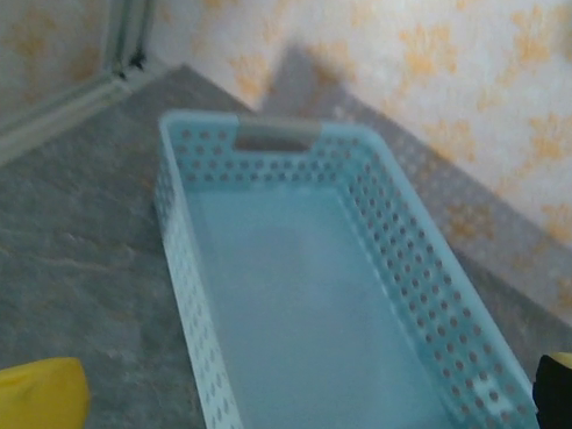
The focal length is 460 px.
**Along the direction of approach, how far does the light blue perforated plastic basket near column 352, row 362 lie ahead of the tips?**
About 20.4 centimeters

**Should the end effector go left or right so it's aligned with the light blue perforated plastic basket near column 352, row 362?**
Right

